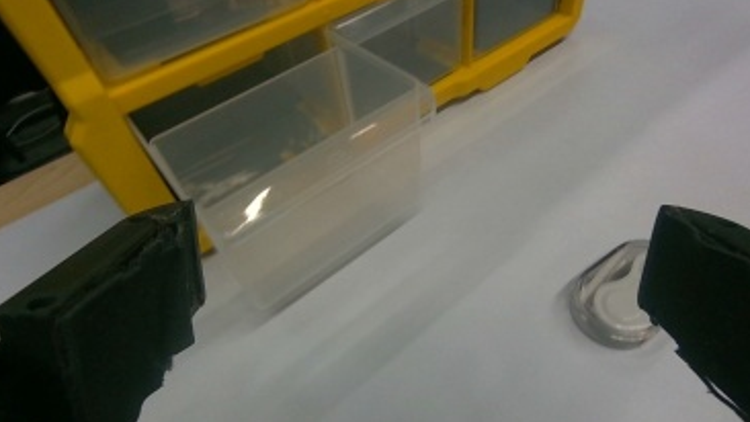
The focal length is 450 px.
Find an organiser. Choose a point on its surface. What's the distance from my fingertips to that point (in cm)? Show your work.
Where the fingertips would meet: at (417, 232), depth ≈ 11.4 cm
Organiser: at (294, 162), depth ≈ 18.2 cm
Ahead = object depth - fingertip depth = 18.2 - 11.4 = 6.8 cm
Right of the fingertips ≈ -4.4 cm
Down from the fingertips ≈ -2.4 cm
Total distance = √(ahead² + right² + down²) = √(6.8² + (-4.4)² + (-2.4)²) = 8.4 cm
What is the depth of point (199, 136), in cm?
22.4
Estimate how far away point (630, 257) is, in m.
0.231
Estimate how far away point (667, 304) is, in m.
0.081
